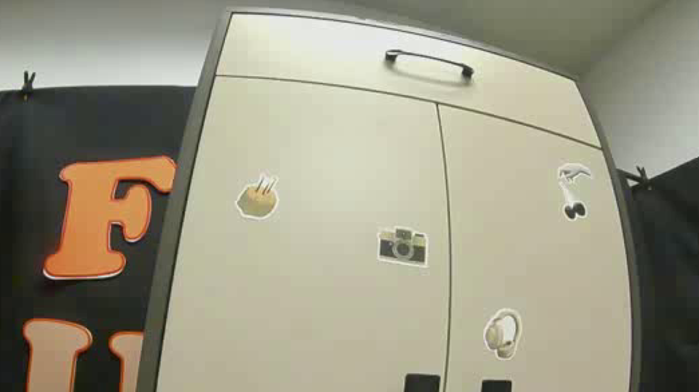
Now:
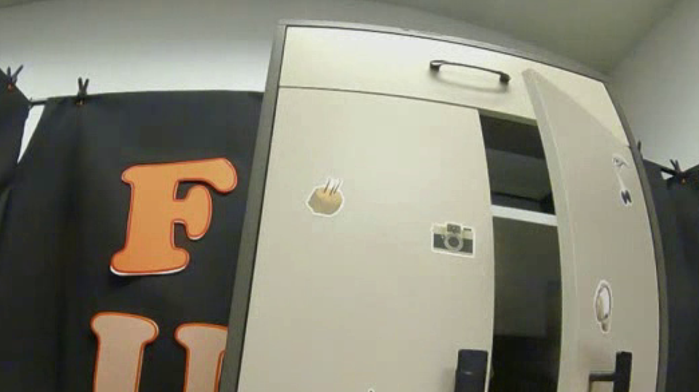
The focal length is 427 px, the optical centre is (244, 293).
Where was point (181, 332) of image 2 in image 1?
[115, 341]
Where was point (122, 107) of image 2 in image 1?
[65, 102]
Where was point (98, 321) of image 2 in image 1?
[30, 328]
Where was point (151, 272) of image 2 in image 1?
[86, 276]
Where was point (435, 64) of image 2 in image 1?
[391, 54]
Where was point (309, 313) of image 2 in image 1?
[234, 327]
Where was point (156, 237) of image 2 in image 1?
[91, 239]
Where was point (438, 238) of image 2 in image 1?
[386, 245]
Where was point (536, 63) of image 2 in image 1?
[504, 58]
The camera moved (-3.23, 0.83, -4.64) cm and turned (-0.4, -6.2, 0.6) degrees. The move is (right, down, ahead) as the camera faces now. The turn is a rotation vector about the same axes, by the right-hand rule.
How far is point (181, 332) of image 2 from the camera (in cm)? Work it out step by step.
In image 1: (115, 341)
Lens distortion: too large to triangulate
Depth ≈ 89.3 cm
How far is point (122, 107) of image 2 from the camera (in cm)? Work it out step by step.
In image 1: (65, 102)
Lens distortion: too large to triangulate
Depth ≈ 101.6 cm
